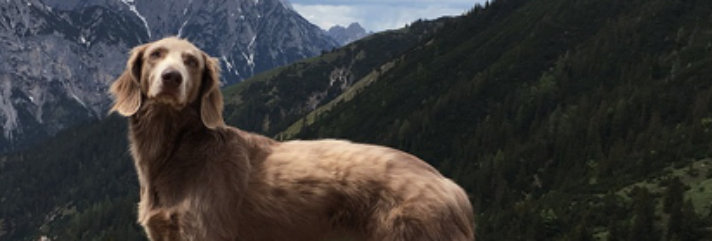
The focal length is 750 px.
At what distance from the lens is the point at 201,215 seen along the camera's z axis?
7.07 m

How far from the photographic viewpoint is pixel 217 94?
7616 mm

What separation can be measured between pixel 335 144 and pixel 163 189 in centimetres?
178

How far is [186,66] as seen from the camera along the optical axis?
7302mm

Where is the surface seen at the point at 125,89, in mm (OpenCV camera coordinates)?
(-2428, -328, 7747)

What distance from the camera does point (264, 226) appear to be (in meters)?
7.37

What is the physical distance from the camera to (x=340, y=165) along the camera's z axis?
7.28m

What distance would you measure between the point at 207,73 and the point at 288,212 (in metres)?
1.65

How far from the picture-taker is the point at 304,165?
24.3 feet

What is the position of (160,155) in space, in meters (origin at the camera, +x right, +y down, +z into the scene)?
(-1.99, 0.36, 7.51)

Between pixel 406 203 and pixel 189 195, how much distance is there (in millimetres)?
2077

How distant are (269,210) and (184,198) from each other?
33.0 inches

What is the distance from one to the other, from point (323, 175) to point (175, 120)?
1621 millimetres

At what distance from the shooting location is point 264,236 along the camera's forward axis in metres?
7.43

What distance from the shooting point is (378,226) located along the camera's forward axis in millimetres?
6998

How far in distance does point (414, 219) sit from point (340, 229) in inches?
36.4

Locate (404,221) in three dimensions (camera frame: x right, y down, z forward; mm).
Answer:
(423, 900, 6841)

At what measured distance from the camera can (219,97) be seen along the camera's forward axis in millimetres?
7668
